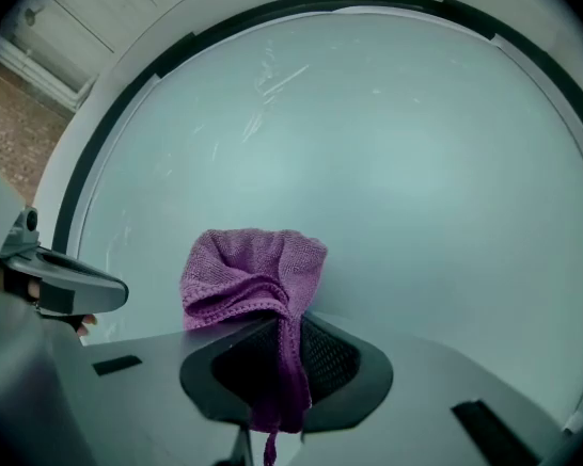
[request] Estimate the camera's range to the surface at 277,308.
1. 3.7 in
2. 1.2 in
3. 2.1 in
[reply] 1
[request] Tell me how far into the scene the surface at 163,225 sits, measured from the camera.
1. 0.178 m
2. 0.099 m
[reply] 1
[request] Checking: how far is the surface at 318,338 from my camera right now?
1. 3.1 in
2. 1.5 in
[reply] 1
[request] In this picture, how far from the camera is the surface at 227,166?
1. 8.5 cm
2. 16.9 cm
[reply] 2
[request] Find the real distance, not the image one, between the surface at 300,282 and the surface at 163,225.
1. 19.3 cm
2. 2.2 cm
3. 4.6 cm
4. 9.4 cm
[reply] 1
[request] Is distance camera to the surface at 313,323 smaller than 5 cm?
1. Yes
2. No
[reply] 2
